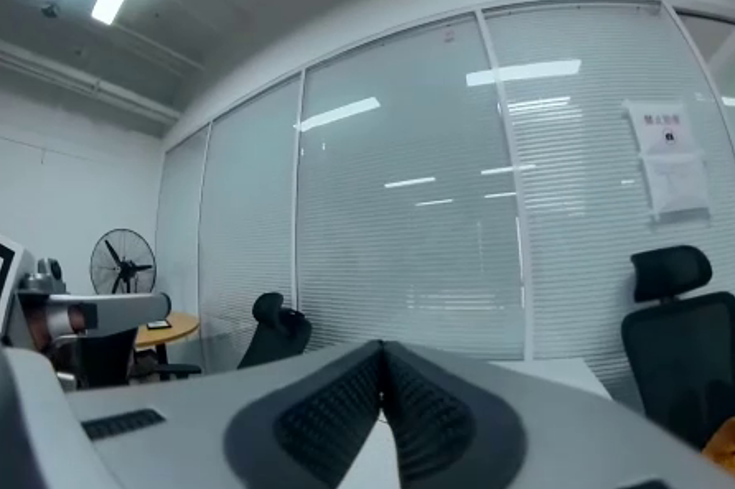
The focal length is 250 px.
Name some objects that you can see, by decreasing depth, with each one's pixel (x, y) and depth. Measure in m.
- ceiling light: [361, 106], 1.242 m
- black office chair: [280, 333], 0.951 m
- ceiling light: [567, 66], 0.873 m

